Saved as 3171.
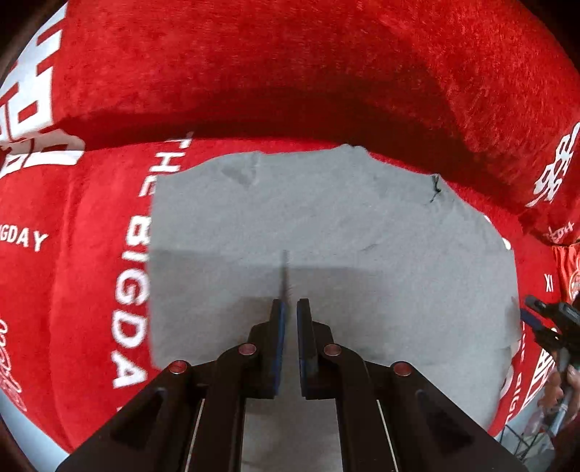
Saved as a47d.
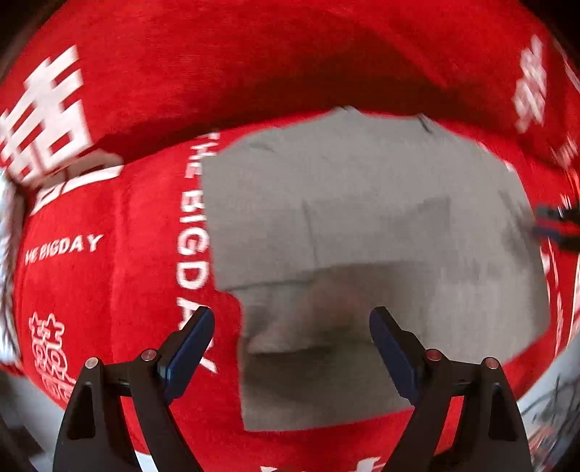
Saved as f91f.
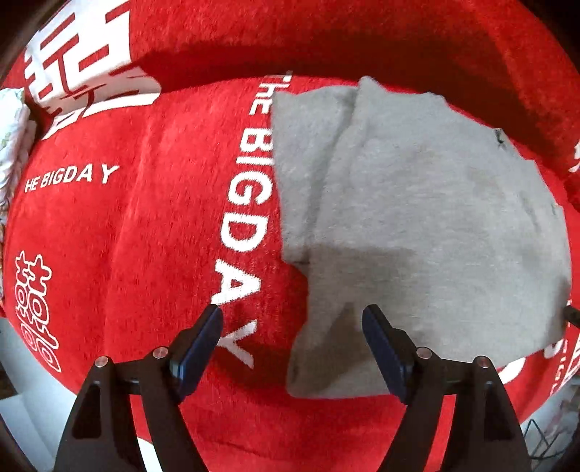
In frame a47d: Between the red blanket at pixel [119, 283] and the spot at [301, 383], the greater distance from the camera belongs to the red blanket at pixel [119, 283].
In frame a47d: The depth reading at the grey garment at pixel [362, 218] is 0.21 metres.
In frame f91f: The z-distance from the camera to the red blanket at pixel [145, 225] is 0.18 metres.
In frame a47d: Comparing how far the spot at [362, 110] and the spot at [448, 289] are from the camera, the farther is the spot at [362, 110].
